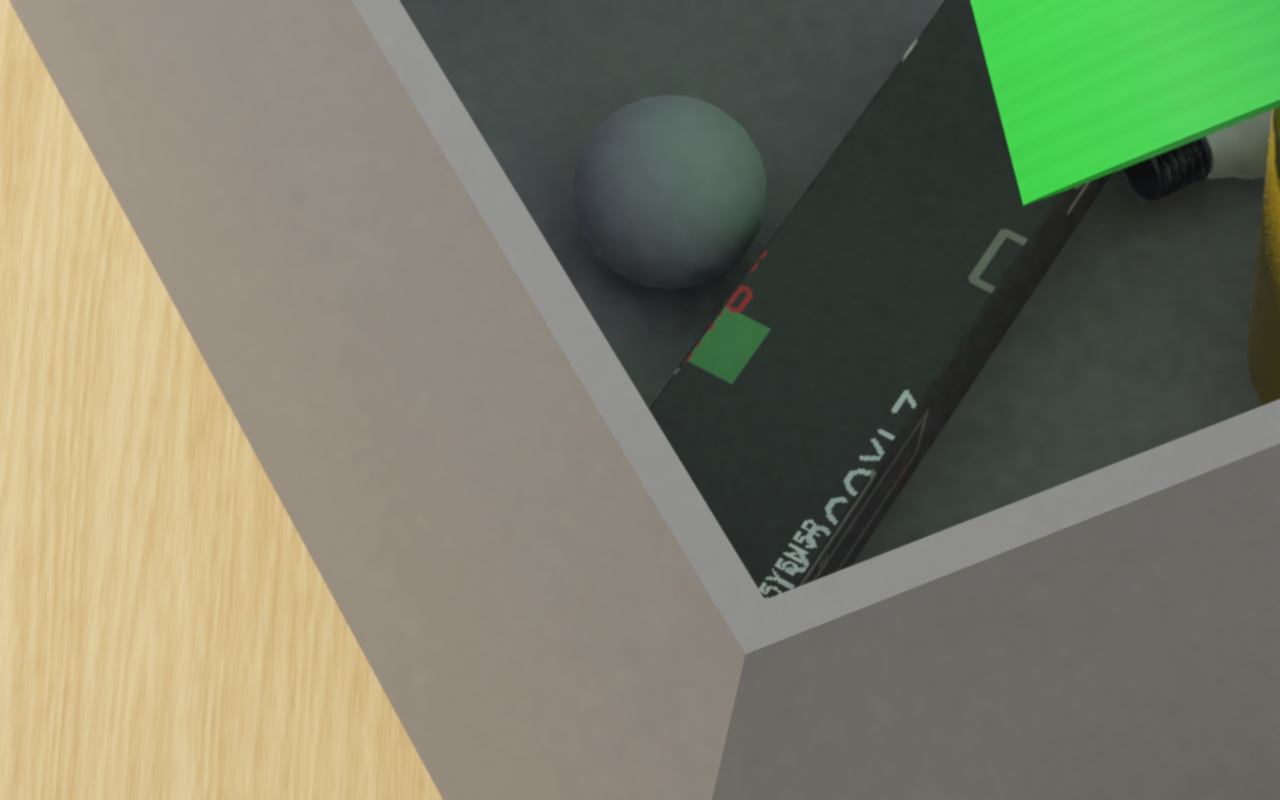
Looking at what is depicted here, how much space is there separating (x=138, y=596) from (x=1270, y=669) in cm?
22.6

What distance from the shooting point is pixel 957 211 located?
2.619ft

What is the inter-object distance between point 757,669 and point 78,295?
0.272 meters

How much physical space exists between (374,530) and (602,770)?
0.095 meters

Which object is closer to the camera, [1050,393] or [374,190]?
[374,190]

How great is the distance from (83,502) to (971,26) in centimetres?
21.0

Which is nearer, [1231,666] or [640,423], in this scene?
[640,423]

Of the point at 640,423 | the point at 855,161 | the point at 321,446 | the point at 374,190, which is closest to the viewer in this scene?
the point at 640,423

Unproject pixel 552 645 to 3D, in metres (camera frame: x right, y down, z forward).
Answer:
(-0.015, 0.041, 0.657)

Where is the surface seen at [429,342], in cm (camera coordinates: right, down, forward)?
(-3.5, -1.0, 66.3)

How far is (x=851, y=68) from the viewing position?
33.97 inches

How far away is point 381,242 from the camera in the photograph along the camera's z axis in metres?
0.669

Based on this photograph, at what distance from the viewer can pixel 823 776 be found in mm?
623

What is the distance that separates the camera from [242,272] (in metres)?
0.755

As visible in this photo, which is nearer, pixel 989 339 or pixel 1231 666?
pixel 1231 666

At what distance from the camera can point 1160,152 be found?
0.758 meters

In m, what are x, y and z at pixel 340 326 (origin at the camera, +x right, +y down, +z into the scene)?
(-0.054, -0.013, 0.708)

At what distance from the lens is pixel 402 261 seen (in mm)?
662

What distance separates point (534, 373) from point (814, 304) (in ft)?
0.558

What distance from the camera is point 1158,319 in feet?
2.726

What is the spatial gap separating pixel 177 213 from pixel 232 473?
5.3cm

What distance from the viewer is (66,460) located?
2.581ft

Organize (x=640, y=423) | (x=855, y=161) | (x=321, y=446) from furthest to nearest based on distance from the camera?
(x=855, y=161), (x=321, y=446), (x=640, y=423)
